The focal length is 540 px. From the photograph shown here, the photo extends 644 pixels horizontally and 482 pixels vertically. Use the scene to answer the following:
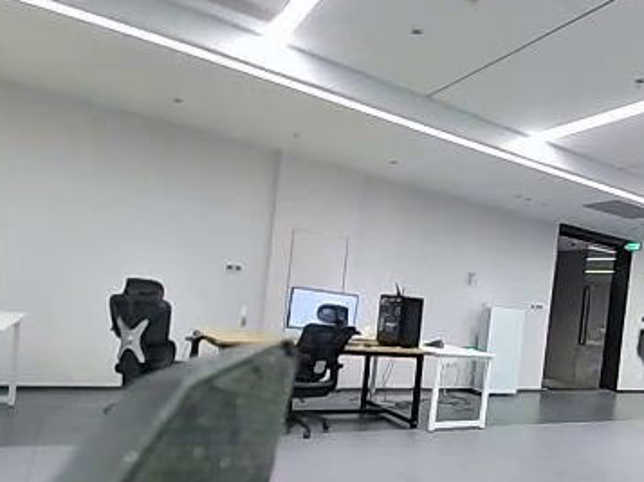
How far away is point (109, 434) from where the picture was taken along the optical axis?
0.210 ft

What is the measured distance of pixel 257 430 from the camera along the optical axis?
3.19 inches

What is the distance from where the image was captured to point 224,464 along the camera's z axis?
2.81 inches

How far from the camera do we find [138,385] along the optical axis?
0.073 meters

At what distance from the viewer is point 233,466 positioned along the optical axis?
0.242 feet
